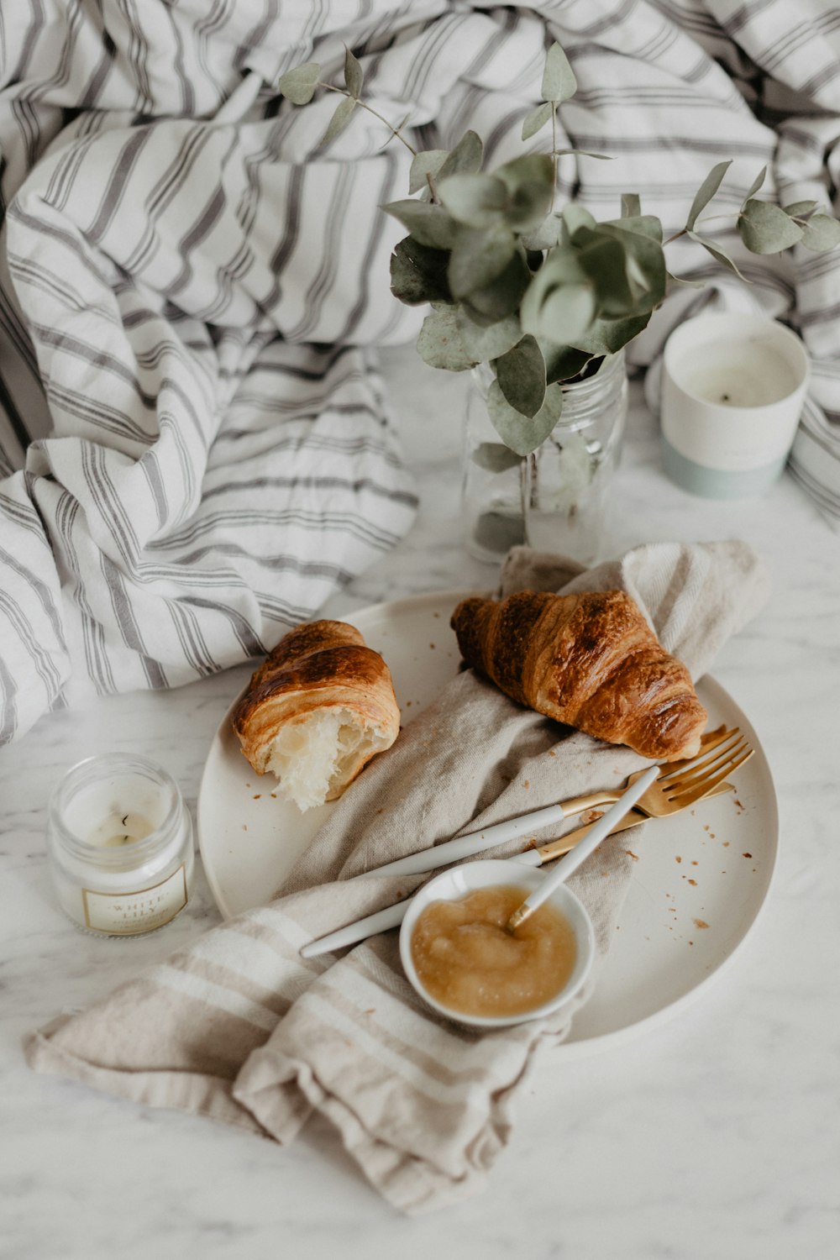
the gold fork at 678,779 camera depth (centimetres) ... 89
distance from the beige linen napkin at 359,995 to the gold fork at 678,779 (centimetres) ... 20
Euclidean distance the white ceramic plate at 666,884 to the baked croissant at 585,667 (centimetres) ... 11
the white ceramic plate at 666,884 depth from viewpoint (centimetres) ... 87
